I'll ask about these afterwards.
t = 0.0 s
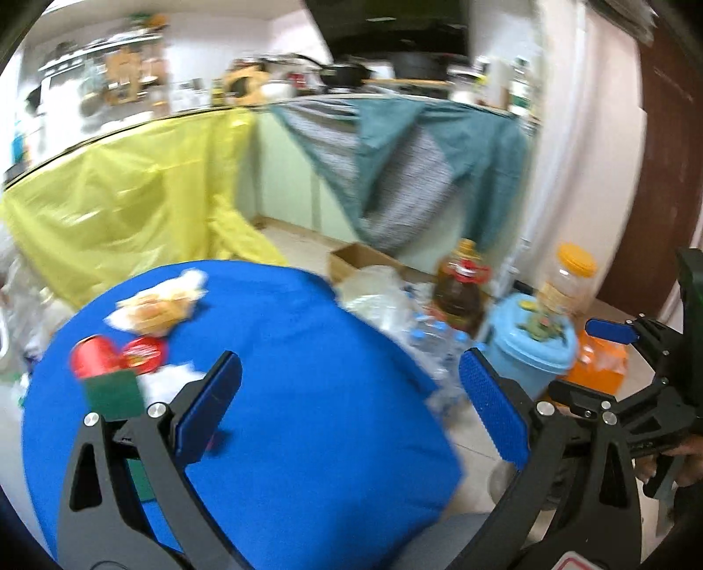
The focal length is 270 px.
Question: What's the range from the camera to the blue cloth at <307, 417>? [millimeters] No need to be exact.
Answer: 222 mm

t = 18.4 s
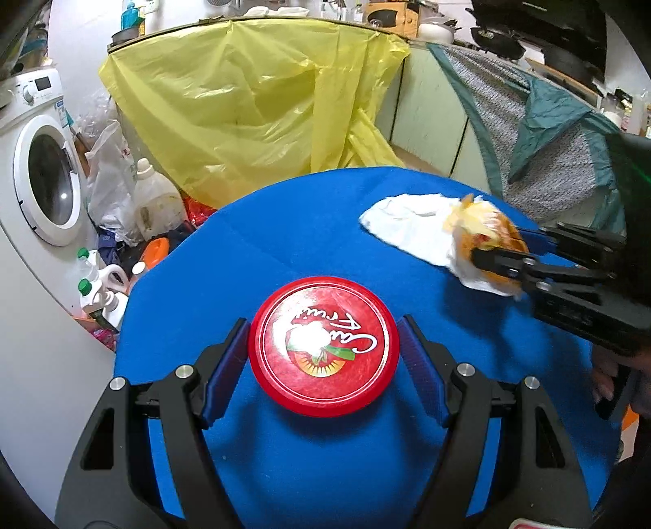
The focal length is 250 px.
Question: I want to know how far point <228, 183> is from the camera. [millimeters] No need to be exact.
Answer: 838 mm

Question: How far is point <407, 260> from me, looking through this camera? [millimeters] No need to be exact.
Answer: 204 mm

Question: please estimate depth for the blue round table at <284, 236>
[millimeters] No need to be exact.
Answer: 215 mm

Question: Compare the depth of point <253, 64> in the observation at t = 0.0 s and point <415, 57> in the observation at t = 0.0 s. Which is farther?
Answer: Point <253, 64> in the observation at t = 0.0 s

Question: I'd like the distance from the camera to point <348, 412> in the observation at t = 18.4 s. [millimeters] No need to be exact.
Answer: 93 mm

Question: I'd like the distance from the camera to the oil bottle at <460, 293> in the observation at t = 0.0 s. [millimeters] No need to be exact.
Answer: 705 mm

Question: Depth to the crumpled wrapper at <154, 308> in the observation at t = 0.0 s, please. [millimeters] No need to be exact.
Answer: 276 mm

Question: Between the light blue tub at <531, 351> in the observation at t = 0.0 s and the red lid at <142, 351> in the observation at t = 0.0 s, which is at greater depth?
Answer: The light blue tub

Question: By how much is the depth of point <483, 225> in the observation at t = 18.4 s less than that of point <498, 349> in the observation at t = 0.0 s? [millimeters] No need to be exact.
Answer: 463 mm

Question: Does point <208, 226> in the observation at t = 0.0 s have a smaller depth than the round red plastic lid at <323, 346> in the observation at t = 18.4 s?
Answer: No

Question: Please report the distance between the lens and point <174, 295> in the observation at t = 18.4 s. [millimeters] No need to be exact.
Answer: 167 mm

